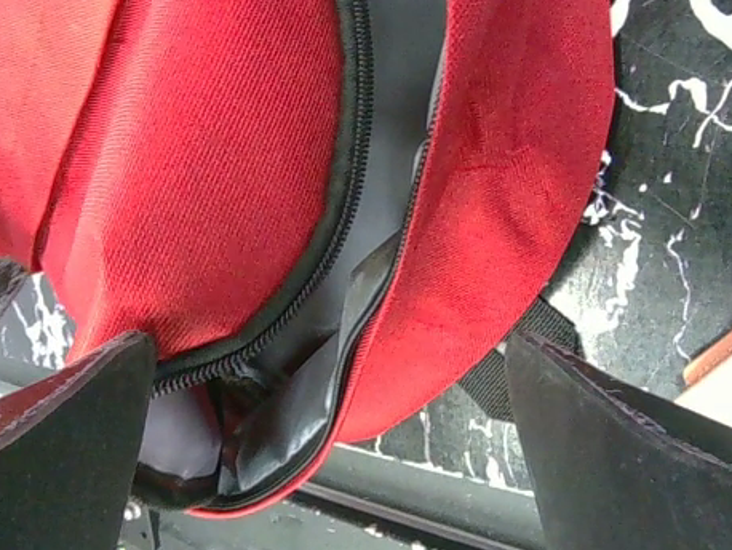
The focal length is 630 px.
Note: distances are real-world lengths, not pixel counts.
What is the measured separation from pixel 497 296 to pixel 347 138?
81 mm

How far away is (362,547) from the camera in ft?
1.087

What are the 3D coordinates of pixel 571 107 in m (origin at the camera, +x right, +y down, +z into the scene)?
(0.063, -0.051, 0.194)

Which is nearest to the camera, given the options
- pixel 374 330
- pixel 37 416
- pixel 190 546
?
pixel 37 416

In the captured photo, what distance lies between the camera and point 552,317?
0.244 metres

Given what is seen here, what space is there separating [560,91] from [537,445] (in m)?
0.110

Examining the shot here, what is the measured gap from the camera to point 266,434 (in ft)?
0.785

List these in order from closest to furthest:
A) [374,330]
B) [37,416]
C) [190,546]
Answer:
[37,416] < [374,330] < [190,546]

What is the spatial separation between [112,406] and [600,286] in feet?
0.578

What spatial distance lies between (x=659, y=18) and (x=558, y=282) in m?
0.095

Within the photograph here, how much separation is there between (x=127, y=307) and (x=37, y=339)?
389 millimetres

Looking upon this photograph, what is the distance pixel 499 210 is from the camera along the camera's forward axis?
0.670 feet

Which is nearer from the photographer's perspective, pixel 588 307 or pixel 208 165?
pixel 208 165

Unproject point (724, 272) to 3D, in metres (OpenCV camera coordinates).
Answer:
(0.117, -0.001, 0.208)

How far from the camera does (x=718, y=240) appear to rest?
207 mm

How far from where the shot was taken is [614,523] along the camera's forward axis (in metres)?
0.095

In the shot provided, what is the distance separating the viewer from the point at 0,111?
262 mm

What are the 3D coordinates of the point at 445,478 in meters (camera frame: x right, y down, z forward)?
(0.037, 0.095, 0.295)

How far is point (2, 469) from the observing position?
0.081 metres

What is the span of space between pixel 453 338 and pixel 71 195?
17.1cm

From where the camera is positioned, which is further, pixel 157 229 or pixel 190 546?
pixel 190 546

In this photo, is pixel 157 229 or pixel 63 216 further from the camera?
pixel 63 216

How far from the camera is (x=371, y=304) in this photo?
0.528 ft
